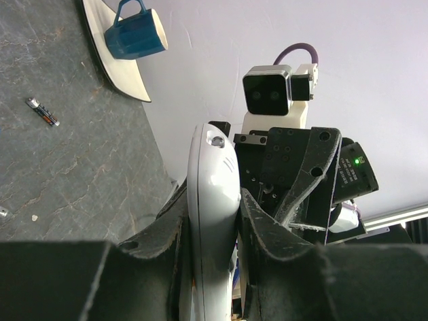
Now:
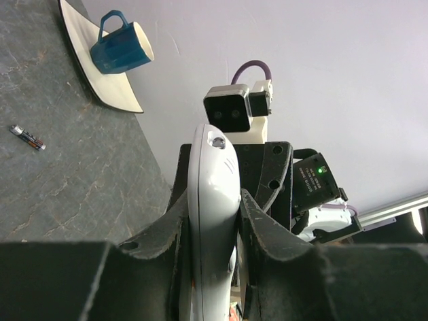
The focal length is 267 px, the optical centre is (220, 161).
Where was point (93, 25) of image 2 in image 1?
[109, 9]
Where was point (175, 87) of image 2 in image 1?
[185, 79]
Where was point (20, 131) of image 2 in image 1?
[37, 104]
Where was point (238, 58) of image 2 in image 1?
[252, 57]
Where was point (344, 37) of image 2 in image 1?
[356, 45]
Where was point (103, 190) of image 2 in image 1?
[110, 175]
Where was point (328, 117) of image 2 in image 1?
[333, 123]
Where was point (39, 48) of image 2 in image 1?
[56, 24]
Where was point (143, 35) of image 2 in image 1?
[159, 23]
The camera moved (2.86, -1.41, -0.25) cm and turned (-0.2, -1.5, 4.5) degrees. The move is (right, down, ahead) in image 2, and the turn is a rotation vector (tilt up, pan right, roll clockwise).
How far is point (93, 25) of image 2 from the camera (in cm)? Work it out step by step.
Same point in image 1: (109, 9)
Lens distortion: small
Corrected for the turn = (109, 9) rotated by (0.2, 1.5, -4.5) degrees = (105, 18)
Parallax in x = 105 - 93 = 12 px
Pixels from centre = 105 - 220 = -115 px
Depth = (focal length · move right - pixels from centre · move ahead) / parallax = (267 · 2.86 - (-115) · (-0.25)) / 12 = (763.62 - 28.75) / 12 = 734.87 / 12 = 61.2 cm
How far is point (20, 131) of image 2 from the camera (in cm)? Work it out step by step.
Same point in image 1: (37, 104)
Lens distortion: small
Corrected for the turn = (37, 104) rotated by (0.2, 1.5, -4.5) degrees = (43, 118)
Parallax in x = 43 - 20 = 23 px
Pixels from centre = 43 - 220 = -177 px
Depth = (focal length · move right - pixels from centre · move ahead) / parallax = (267 · 2.86 - (-177) · (-0.25)) / 23 = (763.62 - 44.25) / 23 = 719.37 / 23 = 31.3 cm
